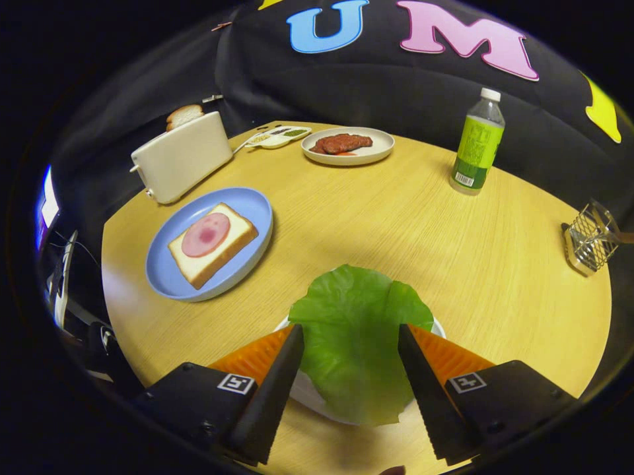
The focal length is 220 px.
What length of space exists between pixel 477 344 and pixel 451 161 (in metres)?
0.418

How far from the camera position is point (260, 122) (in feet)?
2.919

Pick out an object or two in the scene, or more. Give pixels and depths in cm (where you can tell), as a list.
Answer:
- small divided condiment dish (277, 136): 54.3 cm
- white toaster (181, 157)
- wire basket (592, 237)
- green bottle (477, 144): 22.5 cm
- bread slice (183, 115)
- blue plate (257, 210): 31.4 cm

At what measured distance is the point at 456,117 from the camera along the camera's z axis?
1.256 ft

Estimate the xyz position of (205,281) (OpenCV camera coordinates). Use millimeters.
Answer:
(-137, 57, 232)

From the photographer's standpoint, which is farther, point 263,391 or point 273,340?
point 273,340

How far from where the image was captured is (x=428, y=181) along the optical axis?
33.9 centimetres

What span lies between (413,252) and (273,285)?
0.174 m

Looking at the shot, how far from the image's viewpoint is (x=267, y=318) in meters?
0.214

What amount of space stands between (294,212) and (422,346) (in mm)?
276

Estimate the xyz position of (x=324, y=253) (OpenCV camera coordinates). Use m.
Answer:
(0.009, 0.023, 0.266)

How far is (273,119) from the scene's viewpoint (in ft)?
2.727

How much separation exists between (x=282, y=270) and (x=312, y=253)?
4.4 centimetres

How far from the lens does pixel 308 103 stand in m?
0.657

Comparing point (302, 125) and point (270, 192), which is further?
point (302, 125)

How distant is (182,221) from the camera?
1.033 ft

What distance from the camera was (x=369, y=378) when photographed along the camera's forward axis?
0.115 m

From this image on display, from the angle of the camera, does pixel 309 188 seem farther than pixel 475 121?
Yes
